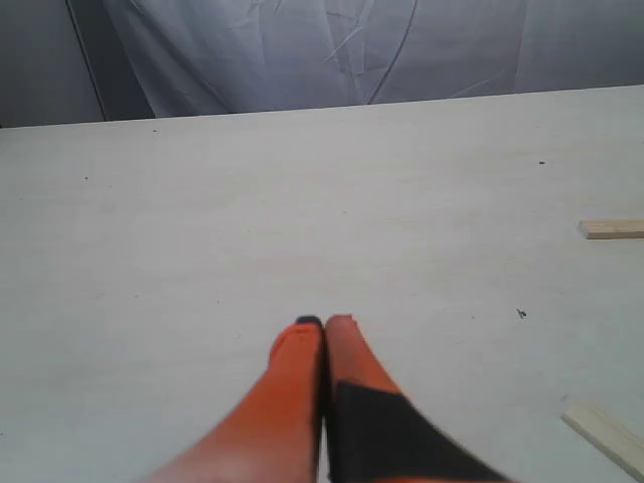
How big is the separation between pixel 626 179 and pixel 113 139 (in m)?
0.57

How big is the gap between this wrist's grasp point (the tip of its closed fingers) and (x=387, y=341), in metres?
0.22

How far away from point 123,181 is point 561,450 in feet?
1.49

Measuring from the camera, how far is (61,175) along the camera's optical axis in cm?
54.1

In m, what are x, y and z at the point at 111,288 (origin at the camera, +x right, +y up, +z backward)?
(-0.163, -0.054, -0.389)

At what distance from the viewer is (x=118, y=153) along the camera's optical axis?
0.58 meters

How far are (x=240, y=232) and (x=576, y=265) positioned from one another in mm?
275

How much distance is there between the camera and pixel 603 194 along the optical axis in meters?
0.46

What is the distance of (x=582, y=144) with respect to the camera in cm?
54.4

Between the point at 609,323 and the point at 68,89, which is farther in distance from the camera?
the point at 68,89

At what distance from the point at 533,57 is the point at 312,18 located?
1.132 feet

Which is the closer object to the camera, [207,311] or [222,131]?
[207,311]

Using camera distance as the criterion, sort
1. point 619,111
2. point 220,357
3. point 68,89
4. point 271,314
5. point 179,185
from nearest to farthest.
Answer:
point 220,357 → point 271,314 → point 179,185 → point 619,111 → point 68,89

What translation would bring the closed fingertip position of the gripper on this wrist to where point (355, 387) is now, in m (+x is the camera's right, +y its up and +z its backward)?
(0.004, 0.003, 0.036)

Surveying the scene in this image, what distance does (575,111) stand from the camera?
2.019 ft

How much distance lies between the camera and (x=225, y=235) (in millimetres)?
439

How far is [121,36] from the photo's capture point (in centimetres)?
84.3

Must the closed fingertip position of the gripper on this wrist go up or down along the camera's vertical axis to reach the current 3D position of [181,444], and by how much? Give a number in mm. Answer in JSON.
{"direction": "down", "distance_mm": 95}

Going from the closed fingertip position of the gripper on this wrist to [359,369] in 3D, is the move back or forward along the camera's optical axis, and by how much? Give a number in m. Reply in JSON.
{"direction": "back", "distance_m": 0.030}

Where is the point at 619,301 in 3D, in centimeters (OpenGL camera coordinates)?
(21.1, -5.8, -35.3)

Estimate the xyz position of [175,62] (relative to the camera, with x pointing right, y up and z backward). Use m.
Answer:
(-0.242, 0.262, -0.836)

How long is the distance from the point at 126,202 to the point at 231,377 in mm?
251

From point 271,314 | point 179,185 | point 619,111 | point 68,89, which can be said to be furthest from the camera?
point 68,89

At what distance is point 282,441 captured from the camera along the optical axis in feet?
0.22

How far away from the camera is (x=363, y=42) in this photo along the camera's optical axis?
75.4cm

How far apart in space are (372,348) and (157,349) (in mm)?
145

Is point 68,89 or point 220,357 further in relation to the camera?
point 68,89
